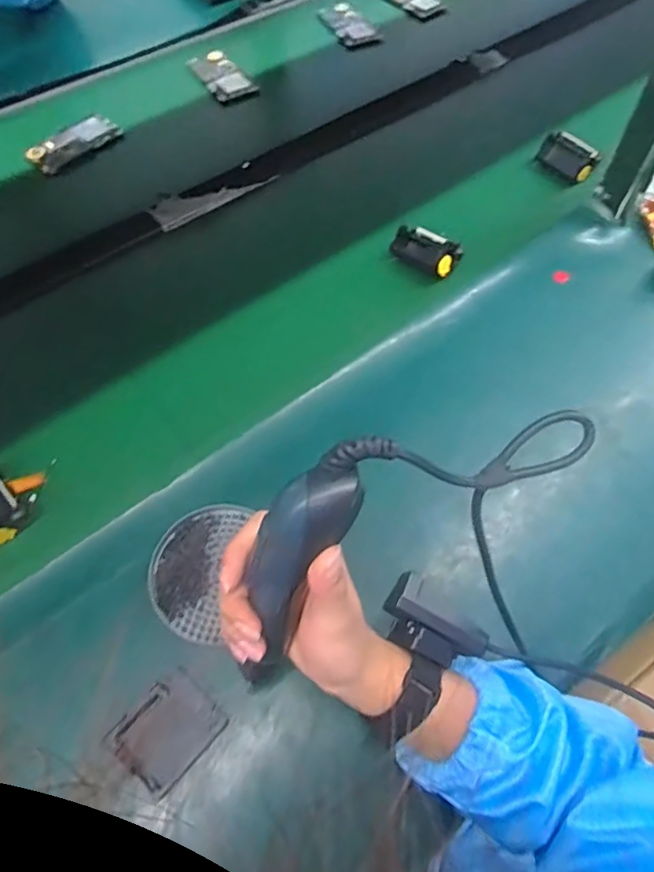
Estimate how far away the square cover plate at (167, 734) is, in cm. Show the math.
Opposite edges: (206, 692), (128, 772)
Real span ≈ 8.5 cm
Span in the image = √((206 - 128)² + (772 - 692)²) = 112 px
Focal length ≈ 580 px
Distance = focal length · real span / span in the image = 580 · 8.5 / 112 = 44.0 cm
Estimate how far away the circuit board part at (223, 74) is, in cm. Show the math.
Opposite edges: (209, 52), (249, 97)
Real span ≈ 9.2 cm
Span in the image = √((249 - 209)² + (97 - 52)²) = 60 px
Distance = focal length · real span / span in the image = 580 · 9.2 / 60 = 88.9 cm
